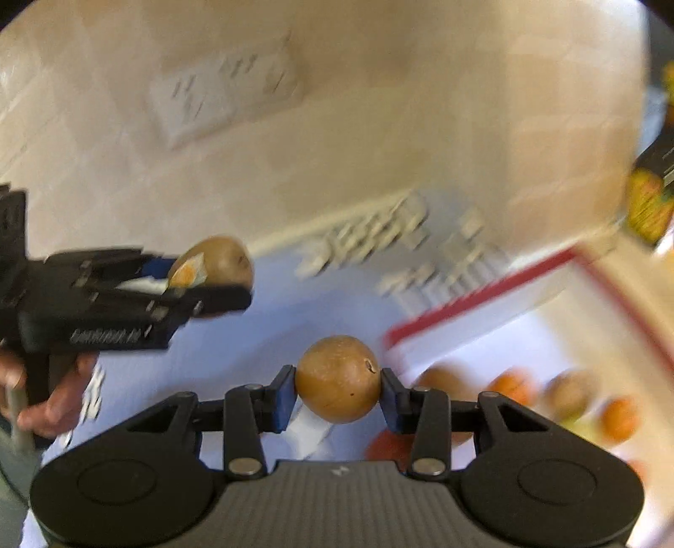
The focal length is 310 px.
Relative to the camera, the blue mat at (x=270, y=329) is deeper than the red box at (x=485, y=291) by 108 mm.
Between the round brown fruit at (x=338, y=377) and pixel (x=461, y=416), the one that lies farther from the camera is the round brown fruit at (x=338, y=377).
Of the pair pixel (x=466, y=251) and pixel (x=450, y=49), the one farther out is pixel (x=466, y=251).
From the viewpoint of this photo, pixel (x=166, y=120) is 291 mm away.
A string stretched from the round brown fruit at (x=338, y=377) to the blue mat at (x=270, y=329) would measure 255 mm.
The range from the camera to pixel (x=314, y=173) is 401 mm.
